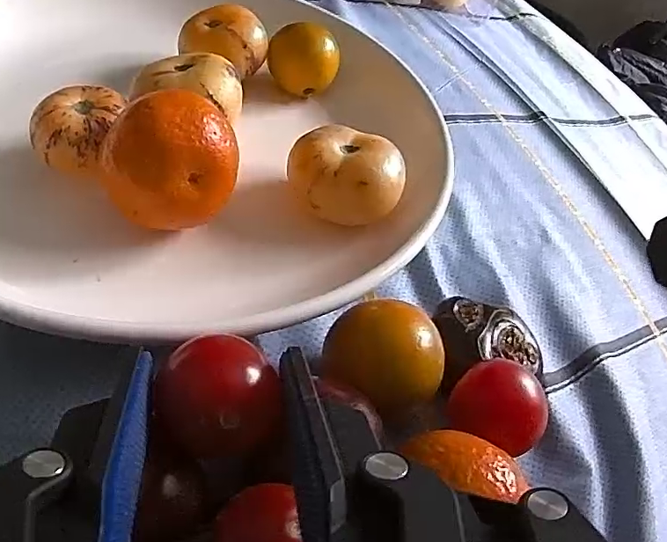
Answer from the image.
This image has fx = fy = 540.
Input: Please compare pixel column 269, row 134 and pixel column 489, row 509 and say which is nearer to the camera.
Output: Pixel column 489, row 509 is closest.
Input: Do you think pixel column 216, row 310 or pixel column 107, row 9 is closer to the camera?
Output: Pixel column 216, row 310 sits closer.
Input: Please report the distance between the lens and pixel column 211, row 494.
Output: I'd estimate 122 mm.
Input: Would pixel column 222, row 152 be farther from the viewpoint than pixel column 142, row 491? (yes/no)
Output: Yes.
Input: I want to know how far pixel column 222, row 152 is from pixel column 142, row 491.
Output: Just about 108 mm.
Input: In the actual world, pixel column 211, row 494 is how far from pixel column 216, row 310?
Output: Estimated: 65 mm.
